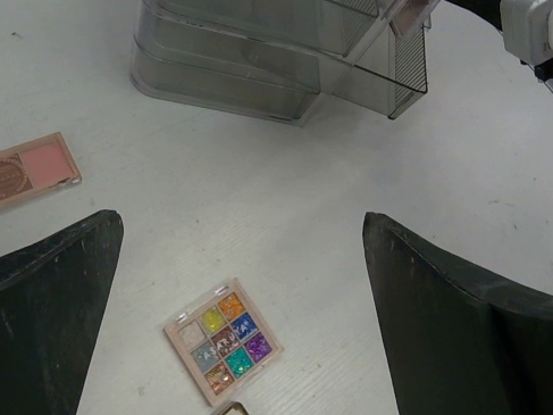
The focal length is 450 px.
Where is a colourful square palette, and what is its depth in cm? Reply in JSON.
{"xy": [223, 339], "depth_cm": 35.3}
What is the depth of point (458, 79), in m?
0.576
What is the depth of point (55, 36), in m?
0.422
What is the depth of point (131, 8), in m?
0.463
